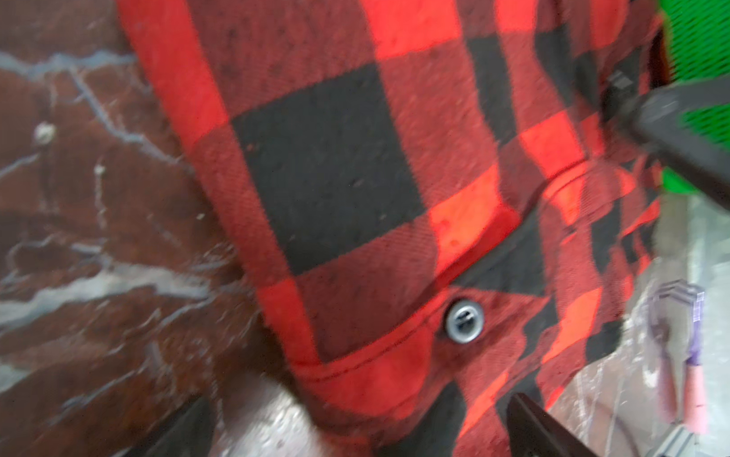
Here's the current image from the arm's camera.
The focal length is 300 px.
Operator: Depth of the surface at x=497, y=251 from the viewer, in m? Roughly is fine. Reply in plain English.
Robot: The depth at the surface at x=497, y=251 is 0.10 m.
Operator: How far are the surface at x=470, y=155 and the surface at x=497, y=251 from each other, in m? Roughly is fine. Reply in plain English.
Robot: distance from the surface at x=470, y=155 to the surface at x=497, y=251 is roughly 0.03 m
Operator: Out of the surface at x=696, y=62 and the surface at x=32, y=293, which one is the farther away? Reply in plain English.
Robot: As for the surface at x=696, y=62 and the surface at x=32, y=293, the farther away is the surface at x=696, y=62.
Operator: What distance separates the surface at x=608, y=209 from the surface at x=119, y=417, in m? Roughly is fine. Reply in plain English.
Robot: The segment joining the surface at x=608, y=209 and the surface at x=119, y=417 has a length of 0.22 m.
Operator: The surface at x=608, y=209 vs the surface at x=119, y=417: is the first one farther from the camera? Yes or no?
Robot: yes
